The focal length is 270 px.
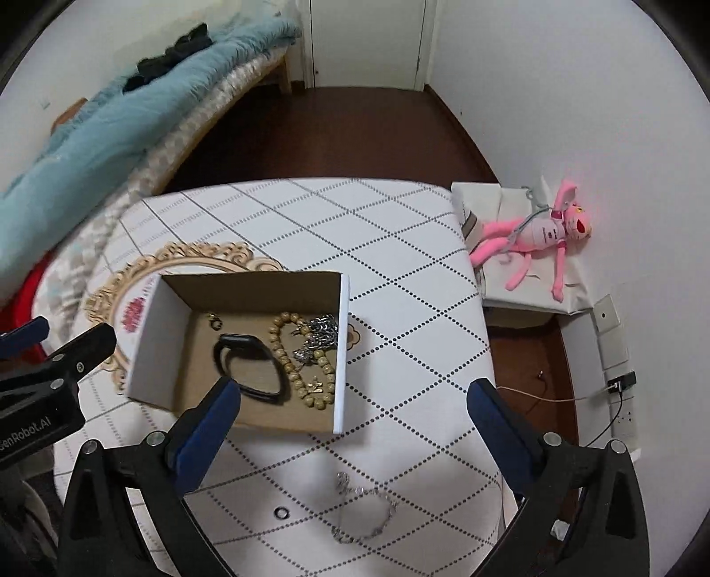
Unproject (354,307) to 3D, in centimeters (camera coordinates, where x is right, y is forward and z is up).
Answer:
(0.2, 27.4, -0.6)

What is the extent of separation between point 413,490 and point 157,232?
0.456 meters

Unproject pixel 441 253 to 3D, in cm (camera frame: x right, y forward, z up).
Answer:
(10.4, 30.7, 5.6)

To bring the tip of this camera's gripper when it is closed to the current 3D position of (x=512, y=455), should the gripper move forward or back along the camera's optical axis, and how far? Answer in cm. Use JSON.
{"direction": "back", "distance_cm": 6.5}

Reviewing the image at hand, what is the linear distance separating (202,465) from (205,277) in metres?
0.183

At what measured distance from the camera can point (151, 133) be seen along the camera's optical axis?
1.290ft

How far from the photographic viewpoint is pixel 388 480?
0.197 meters

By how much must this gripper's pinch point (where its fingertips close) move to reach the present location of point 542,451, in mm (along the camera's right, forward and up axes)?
(53, -74, -7)

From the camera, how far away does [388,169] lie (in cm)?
108.3

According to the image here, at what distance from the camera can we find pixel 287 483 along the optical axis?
0.193 meters

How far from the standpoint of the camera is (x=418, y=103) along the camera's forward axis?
4.968 ft

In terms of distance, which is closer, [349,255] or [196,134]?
[349,255]

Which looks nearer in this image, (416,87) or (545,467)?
(545,467)

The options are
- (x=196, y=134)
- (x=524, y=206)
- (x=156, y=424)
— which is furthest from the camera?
(x=524, y=206)

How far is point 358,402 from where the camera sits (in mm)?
230

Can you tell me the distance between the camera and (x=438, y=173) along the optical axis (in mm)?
1089

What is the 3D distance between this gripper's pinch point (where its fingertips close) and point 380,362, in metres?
0.122

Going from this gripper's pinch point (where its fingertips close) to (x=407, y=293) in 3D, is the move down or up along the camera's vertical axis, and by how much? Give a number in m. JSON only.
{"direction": "up", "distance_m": 0.045}

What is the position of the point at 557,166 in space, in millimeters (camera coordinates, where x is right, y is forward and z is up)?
(614, 573, 406)

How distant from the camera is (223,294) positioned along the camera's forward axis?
23.6cm

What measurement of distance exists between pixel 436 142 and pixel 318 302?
54.44 inches

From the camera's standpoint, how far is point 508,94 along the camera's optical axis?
0.709 meters

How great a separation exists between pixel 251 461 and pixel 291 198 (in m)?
0.320

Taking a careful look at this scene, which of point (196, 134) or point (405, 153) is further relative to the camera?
point (405, 153)

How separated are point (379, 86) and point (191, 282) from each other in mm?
2219

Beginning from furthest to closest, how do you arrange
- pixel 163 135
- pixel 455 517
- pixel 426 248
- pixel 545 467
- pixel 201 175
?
pixel 201 175 → pixel 163 135 → pixel 426 248 → pixel 455 517 → pixel 545 467

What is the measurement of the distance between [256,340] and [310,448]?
0.105m
